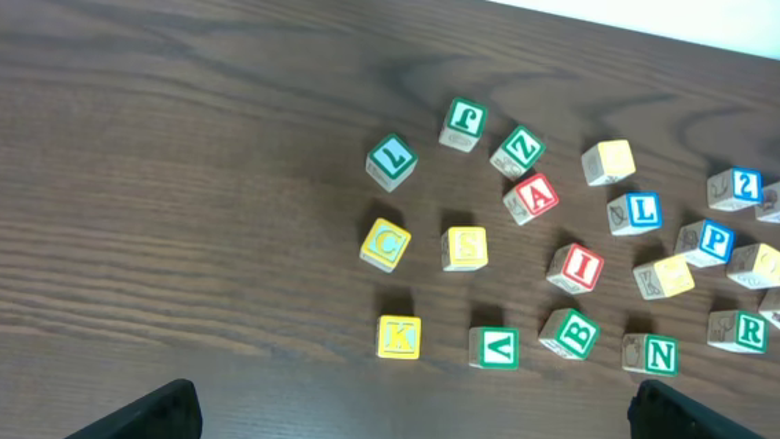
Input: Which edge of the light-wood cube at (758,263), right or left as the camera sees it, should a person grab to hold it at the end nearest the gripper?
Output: left
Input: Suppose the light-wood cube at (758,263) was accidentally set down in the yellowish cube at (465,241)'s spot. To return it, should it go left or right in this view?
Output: right
